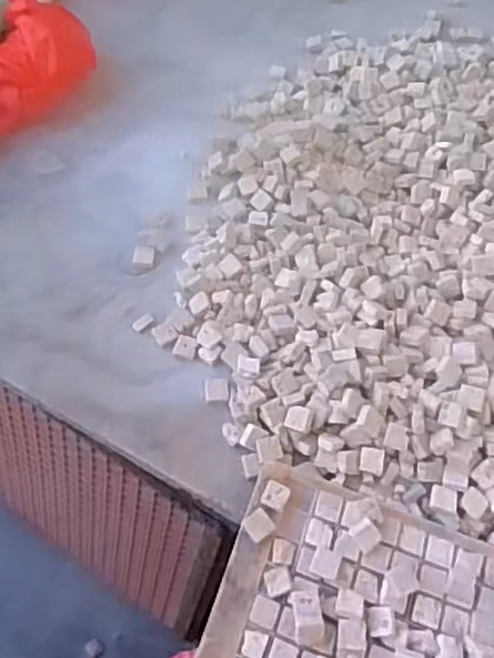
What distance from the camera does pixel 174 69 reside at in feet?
2.120

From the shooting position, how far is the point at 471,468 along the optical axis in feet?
1.538

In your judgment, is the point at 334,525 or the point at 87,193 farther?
the point at 87,193

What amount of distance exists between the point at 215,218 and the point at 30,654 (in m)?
0.593

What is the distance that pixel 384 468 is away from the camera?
1.556 feet

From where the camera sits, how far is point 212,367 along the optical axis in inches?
20.16

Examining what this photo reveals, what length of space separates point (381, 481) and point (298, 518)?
62 mm

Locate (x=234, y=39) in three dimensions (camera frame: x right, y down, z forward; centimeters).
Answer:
(-1.2, -29.1, 68.2)

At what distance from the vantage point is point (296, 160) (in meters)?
0.587

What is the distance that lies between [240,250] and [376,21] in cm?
33.7

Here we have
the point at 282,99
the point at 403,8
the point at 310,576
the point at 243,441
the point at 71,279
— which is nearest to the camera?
the point at 310,576

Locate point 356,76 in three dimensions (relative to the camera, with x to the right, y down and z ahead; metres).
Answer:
(0.104, -0.241, 0.655)

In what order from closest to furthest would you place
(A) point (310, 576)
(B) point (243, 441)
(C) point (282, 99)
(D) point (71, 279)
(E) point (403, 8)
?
1. (A) point (310, 576)
2. (B) point (243, 441)
3. (D) point (71, 279)
4. (C) point (282, 99)
5. (E) point (403, 8)

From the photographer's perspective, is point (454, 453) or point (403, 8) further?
point (403, 8)

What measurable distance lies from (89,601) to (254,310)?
0.534 meters

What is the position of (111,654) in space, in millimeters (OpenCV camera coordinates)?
(-164, 386, 884)

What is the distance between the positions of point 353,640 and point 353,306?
212 mm

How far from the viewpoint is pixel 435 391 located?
0.486 meters

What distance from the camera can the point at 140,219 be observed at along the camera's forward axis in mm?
568

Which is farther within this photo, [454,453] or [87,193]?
[87,193]

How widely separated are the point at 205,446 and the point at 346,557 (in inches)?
4.40

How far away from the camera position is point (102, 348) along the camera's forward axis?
51.2 cm

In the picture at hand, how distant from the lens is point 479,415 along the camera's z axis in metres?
0.468
